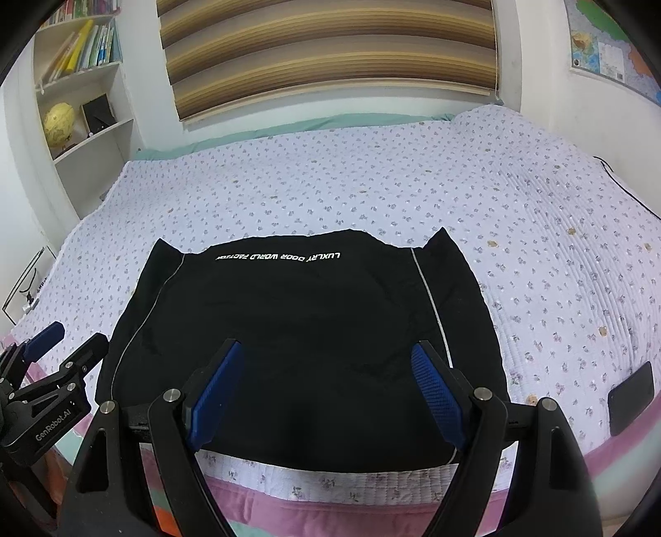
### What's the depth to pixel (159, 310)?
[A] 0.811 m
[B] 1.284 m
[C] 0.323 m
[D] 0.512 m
C

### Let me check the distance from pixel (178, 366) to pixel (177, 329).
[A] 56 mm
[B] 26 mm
A

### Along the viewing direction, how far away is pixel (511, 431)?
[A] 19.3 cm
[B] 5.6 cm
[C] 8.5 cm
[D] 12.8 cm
B

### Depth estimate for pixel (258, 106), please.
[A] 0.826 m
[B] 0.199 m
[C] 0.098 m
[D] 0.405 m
A

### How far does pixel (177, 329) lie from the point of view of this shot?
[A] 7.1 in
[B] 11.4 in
B

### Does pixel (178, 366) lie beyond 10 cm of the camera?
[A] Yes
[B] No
A

